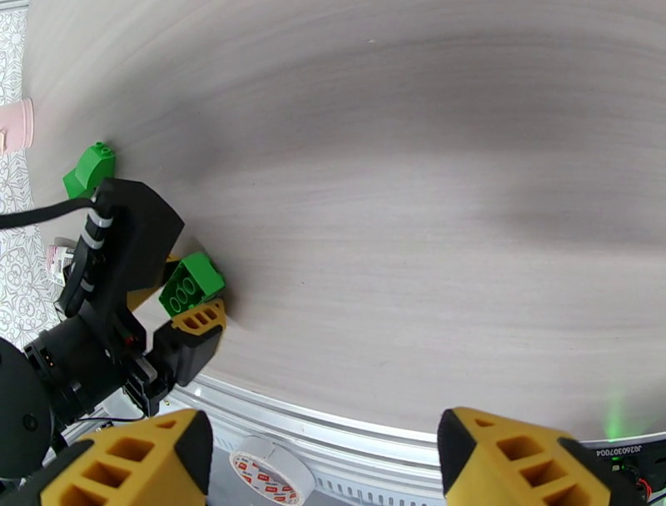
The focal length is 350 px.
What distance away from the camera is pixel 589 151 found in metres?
0.11

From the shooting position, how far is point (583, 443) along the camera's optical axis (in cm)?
15.5

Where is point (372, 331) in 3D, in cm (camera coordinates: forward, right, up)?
(20.1, 2.5, -4.3)

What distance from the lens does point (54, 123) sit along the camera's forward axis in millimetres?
323

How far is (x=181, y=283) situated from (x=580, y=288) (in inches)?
9.93

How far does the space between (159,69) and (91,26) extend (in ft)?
0.54

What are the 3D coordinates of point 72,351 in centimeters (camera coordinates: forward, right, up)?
(15.3, -14.8, -5.4)

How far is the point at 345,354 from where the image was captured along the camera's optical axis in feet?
0.71

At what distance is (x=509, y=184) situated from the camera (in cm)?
13.8

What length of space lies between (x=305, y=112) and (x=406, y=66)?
0.06 metres

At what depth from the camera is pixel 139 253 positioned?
0.15 metres

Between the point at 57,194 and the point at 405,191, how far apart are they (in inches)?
18.54

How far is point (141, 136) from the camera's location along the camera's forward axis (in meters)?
0.24

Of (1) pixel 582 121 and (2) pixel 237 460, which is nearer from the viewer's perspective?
(1) pixel 582 121

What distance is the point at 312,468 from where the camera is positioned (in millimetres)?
289

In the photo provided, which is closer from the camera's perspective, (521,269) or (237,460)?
(521,269)

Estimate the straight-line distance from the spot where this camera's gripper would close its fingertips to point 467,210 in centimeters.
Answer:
11.2

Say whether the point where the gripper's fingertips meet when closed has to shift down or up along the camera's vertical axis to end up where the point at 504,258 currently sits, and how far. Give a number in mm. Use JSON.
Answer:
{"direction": "up", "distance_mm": 48}

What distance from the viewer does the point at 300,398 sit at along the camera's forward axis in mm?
254

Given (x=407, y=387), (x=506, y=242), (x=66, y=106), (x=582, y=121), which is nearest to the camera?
(x=582, y=121)

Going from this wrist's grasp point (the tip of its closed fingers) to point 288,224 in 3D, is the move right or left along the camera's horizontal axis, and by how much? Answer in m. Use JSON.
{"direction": "left", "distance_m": 0.026}

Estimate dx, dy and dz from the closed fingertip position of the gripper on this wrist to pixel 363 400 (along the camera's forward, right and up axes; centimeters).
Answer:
(13.5, 2.1, -4.9)

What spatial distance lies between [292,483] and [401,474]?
10.6cm

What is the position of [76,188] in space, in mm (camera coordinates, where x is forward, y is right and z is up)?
(284, -262, 72)

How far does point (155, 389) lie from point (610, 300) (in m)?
0.26

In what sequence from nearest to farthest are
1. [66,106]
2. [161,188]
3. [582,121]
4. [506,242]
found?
[582,121]
[506,242]
[161,188]
[66,106]

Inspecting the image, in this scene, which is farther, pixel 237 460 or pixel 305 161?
pixel 237 460
